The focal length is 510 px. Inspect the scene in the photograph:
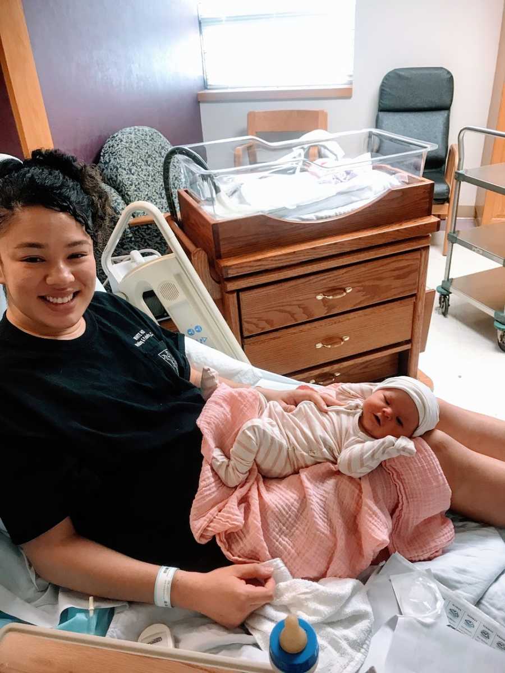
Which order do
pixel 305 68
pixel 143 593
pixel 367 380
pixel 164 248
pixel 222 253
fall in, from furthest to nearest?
pixel 305 68 > pixel 164 248 > pixel 367 380 > pixel 222 253 > pixel 143 593

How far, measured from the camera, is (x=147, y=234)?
8.36 feet

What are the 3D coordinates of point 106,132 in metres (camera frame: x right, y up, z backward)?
(-0.75, 1.06, -2.66)

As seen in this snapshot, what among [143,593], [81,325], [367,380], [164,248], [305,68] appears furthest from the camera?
[305,68]

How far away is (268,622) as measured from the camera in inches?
32.4

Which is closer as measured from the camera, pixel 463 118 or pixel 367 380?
pixel 367 380

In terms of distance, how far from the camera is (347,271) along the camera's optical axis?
1801mm

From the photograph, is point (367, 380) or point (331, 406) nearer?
point (331, 406)

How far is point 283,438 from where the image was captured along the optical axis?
1057 millimetres

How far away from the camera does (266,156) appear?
203cm

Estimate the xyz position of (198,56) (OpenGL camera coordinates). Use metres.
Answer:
(-0.40, 2.09, -3.85)

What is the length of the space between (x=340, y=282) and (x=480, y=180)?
1.17 metres

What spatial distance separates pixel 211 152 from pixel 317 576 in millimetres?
1575

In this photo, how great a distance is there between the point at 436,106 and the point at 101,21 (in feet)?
7.95

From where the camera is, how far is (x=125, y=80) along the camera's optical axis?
2764 mm

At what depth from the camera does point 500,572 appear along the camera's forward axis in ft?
2.92

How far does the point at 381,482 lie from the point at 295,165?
133cm

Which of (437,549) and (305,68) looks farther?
(305,68)

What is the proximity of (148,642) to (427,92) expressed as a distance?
3.91 metres

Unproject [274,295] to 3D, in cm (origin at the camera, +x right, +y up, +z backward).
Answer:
(7, 14, -173)

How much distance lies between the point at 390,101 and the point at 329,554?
3.64 m

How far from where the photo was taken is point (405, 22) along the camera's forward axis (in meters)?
3.61

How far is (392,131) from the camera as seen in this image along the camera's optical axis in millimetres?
3732
